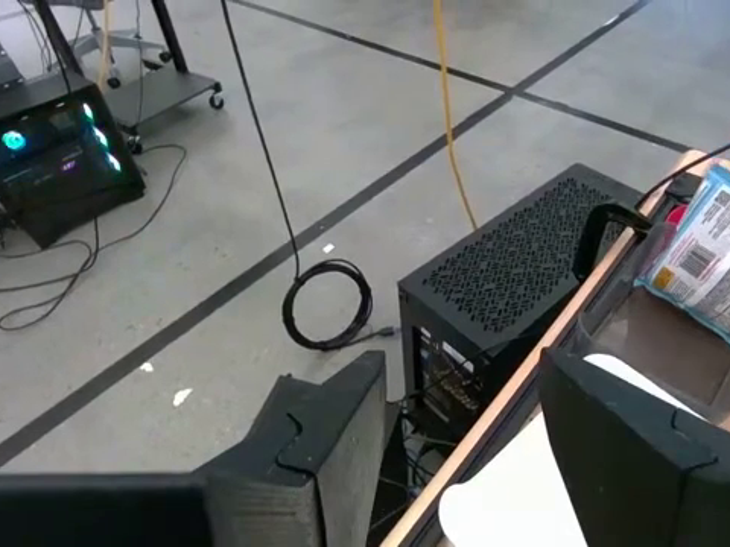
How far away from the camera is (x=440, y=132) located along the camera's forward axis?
2390 millimetres

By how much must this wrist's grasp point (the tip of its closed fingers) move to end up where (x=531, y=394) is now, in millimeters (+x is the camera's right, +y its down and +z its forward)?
(128, 88, 318)

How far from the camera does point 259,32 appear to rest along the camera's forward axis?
3.432 metres

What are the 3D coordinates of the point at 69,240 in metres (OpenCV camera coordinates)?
(-1.141, -0.126, 2.021)

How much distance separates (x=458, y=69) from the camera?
2.867 meters

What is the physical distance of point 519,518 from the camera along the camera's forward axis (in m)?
0.321

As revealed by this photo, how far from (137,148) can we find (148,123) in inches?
11.54

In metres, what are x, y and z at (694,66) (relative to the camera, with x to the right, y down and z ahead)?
(1.923, -1.216, 2.691)

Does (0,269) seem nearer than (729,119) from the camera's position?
Yes

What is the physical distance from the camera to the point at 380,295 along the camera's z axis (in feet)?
5.532

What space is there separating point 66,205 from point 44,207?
7.0cm

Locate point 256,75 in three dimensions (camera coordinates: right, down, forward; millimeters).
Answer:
(-628, -1161, 2959)

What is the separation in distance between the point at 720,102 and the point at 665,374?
2688mm

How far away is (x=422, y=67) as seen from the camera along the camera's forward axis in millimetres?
2908

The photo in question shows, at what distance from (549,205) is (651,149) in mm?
1505

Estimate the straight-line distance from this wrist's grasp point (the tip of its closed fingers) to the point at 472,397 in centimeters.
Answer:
88.8

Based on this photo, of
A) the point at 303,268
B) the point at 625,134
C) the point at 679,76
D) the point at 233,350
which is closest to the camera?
the point at 233,350

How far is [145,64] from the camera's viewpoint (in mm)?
2907

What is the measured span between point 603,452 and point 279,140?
2501 mm

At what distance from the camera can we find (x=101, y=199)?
2.110 metres

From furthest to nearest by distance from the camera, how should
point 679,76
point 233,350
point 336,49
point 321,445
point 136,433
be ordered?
point 336,49 > point 679,76 > point 233,350 > point 136,433 > point 321,445

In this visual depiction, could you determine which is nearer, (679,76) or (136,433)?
(136,433)

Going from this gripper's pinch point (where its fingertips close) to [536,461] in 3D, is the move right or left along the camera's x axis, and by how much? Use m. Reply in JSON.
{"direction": "right", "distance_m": 0.104}

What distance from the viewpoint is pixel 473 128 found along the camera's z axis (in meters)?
2.411

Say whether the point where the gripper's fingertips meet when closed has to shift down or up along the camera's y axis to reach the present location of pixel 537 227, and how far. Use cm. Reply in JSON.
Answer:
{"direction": "up", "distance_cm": 11.9}

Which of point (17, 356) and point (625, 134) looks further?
point (625, 134)

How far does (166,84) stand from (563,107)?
205.6 cm
